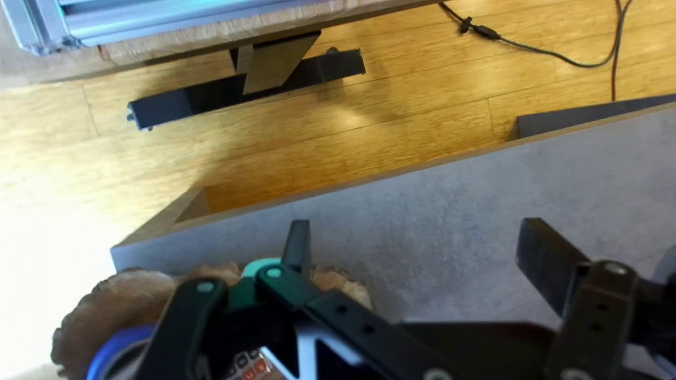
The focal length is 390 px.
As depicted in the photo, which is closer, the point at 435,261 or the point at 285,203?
the point at 285,203

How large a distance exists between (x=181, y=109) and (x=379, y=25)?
64.5 centimetres

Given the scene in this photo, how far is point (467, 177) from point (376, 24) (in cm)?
86.1

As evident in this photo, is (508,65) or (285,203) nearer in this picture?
(285,203)

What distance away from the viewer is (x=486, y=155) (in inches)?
19.73

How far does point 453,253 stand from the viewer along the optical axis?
1.643 feet

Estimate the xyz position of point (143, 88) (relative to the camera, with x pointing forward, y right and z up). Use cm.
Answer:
(104.1, -52.9, 27.8)

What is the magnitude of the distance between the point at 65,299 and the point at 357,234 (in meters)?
0.992

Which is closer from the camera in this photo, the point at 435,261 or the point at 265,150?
the point at 435,261

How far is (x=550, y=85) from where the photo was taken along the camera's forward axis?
1375 millimetres

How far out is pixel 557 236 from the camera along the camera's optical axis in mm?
140

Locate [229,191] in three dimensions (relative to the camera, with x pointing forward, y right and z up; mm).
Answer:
(1126, -324, 2)

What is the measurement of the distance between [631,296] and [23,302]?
1323 millimetres

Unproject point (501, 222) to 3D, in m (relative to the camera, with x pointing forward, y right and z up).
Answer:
(0.517, 0.215, -0.041)

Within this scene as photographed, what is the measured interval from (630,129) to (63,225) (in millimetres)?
1257

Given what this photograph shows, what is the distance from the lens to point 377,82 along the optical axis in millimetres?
1213

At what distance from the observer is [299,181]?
1177mm

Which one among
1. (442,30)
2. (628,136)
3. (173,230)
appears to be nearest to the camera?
(173,230)

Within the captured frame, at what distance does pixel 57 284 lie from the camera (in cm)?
103.8

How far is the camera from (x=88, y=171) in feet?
3.368

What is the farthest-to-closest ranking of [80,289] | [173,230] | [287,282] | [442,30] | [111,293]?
1. [442,30]
2. [80,289]
3. [173,230]
4. [111,293]
5. [287,282]

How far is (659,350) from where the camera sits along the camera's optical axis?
0.114 m

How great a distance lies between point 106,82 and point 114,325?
2.836 ft
